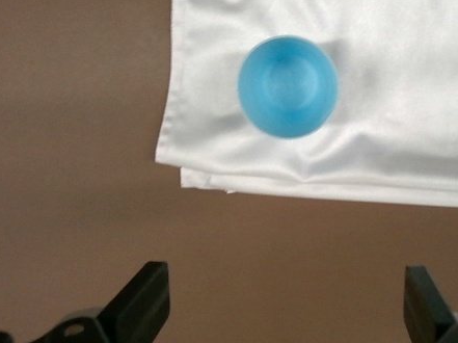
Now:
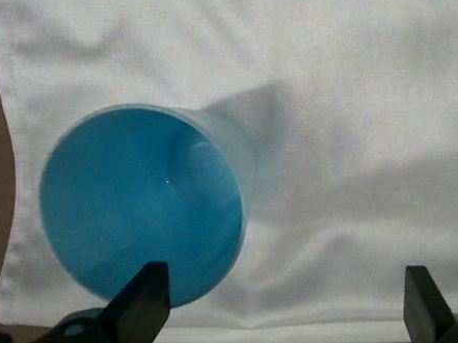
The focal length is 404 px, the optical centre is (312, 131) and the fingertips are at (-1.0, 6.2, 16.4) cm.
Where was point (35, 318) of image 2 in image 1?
[179, 161]
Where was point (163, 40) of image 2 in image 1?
[276, 6]
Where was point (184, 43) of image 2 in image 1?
[288, 10]
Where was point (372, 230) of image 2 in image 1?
[380, 134]
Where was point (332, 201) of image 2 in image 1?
[360, 114]
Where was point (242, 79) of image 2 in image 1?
[319, 36]
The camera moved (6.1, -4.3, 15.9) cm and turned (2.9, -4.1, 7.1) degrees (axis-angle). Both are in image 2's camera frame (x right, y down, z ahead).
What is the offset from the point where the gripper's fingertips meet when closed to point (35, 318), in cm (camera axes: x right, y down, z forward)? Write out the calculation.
Match in image 1: (179, 161)
Lens distortion: small
Corrected for the turn = (179, 161) rotated by (-2.9, 4.1, -7.1) degrees = (215, 195)
Disparity in x = 215 − 35 = 180 px
Pixels from centre = 215 − 312 = -97 px
Depth = (focal length × move right − pixels from centre × move ahead) / disparity = (404 × 6.1 − (-97) × 15.9) / 180 = (2464.4 − (-1542.3)) / 180 = 4006.7 / 180 = 22.3 cm
Right of the camera ≈ -15.5 cm
Down from the camera ≈ 10.4 cm
Offset = (right, down, depth) − fingertips = (-15.5, 10.4, 22.3) − (-1.0, 6.2, 16.4) = (-14.5, 4.2, 5.9) cm
Between the fingers? no
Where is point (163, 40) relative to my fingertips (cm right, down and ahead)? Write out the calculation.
Match in image 1: (276, 6)
Lens distortion: small
Corrected for the turn = (276, 6) rotated by (-2.9, 4.1, -7.1) degrees = (292, 32)
Disparity in x = 292 − 163 = 129 px
Pixels from centre = 292 − 312 = -20 px
Depth = (focal length × move right − pixels from centre × move ahead) / disparity = (404 × 6.1 − (-20) × 15.9) / 129 = (2464.4 − (-318)) / 129 = 2782.4 / 129 = 21.6 cm
Right of the camera = (x − centre x) × depth / focal length = (163 − 312) × 21.6 / 404 = -8.0 cm
Down from the camera = (y − centre y) × depth / focal length = (40 − 131) × 21.6 / 404 = -4.9 cm
Offset = (right, down, depth) − fingertips = (-8.0, -4.9, 21.6) − (-1.0, 6.2, 16.4) = (-7.0, -11.1, 5.2) cm
Between the fingers? no
